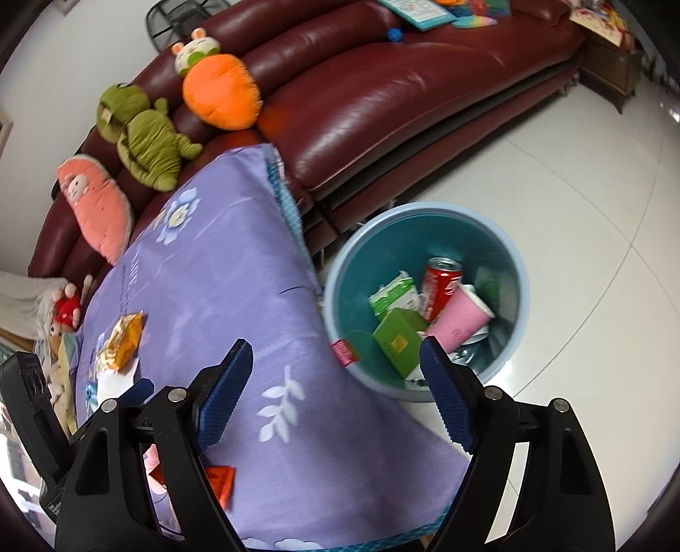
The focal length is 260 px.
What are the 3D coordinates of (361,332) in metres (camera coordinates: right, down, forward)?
(0.035, 0.082, 0.364)

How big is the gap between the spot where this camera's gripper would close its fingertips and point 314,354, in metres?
0.108

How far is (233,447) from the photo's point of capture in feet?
0.677

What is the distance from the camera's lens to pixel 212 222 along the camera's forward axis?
380 mm

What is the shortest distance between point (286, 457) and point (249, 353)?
5.79 inches

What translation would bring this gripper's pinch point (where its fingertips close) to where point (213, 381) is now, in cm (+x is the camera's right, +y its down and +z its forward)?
(-4.5, 0.1, -4.9)

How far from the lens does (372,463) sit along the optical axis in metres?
0.169

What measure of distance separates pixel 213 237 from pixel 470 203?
0.756 m

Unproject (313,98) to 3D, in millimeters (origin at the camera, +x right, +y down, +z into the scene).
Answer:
(-64, -491, 608)

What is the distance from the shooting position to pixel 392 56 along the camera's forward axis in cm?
55.8

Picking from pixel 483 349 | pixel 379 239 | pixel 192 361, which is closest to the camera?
pixel 192 361

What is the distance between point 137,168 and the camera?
627 millimetres

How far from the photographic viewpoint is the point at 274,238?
13.07 inches

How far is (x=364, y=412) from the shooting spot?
0.210 m

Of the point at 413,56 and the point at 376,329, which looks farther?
the point at 413,56

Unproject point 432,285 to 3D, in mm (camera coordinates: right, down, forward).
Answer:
(142, 16, 369)

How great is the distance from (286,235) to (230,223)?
0.280ft

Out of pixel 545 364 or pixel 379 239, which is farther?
pixel 545 364

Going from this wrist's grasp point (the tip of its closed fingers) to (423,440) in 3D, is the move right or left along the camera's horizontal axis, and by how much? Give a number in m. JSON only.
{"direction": "right", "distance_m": 0.081}

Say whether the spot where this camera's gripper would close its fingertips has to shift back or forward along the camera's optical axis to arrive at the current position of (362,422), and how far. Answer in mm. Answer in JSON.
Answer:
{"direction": "forward", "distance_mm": 69}

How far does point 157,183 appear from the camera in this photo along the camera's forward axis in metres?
0.668

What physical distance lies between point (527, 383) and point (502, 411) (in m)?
0.642

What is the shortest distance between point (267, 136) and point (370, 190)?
1.041 ft

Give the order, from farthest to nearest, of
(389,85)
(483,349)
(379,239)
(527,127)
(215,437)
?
(527,127), (389,85), (483,349), (379,239), (215,437)

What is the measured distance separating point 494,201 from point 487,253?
1.918 ft

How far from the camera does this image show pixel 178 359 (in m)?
0.287

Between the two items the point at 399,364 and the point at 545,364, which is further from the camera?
the point at 545,364
